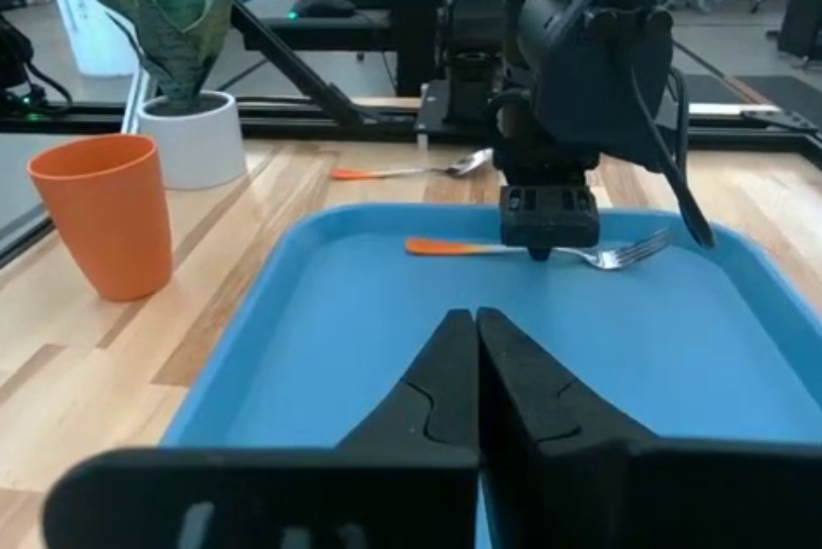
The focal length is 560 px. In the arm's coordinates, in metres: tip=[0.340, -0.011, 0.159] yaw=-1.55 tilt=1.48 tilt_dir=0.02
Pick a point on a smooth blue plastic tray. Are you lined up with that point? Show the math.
Smooth blue plastic tray: at (687, 333)
Going straight down, the gripper lands: below the image
Error right in the image ≈ 0.166 m
Error up in the image ≈ 0.209 m
Image right, in the arm's axes = (cos(yaw), sin(yaw)) = (cos(-1.55), sin(-1.55)) = (0.021, -1.000)
Image up, in the arm's axes = (-sin(yaw), cos(yaw)) = (1.000, 0.021)
Move = error right · image right + error up · image up = 0.166 · (0.021, -1.000) + 0.209 · (1.000, 0.021) = (0.212, -0.162) m
New position = tip + move = (0.340, -0.011) + (0.212, -0.162) = (0.552, -0.173) m
Distance to move = √(0.212² + (-0.162)²) = 0.267 m
Lined up (within 0.02 m)? 0.267 ≥ 0.02, so no
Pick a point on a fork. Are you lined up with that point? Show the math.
Fork: at (610, 260)
Going straight down, the gripper lands: below the image
Error right in the image ≈ 0.141 m
Error up in the image ≈ 0.292 m
Image right, in the arm's axes = (cos(yaw), sin(yaw)) = (cos(-1.55), sin(-1.55)) = (0.021, -1.000)
Image up, in the arm's axes = (-sin(yaw), cos(yaw)) = (1.000, 0.021)
Move = error right · image right + error up · image up = 0.141 · (0.021, -1.000) + 0.292 · (1.000, 0.021) = (0.295, -0.135) m
New position = tip + move = (0.340, -0.011) + (0.295, -0.135) = (0.635, -0.146) m
Distance to move = √(0.295² + (-0.135)²) = 0.324 m
Lined up (within 0.02 m)? 0.324 ≥ 0.02, so no
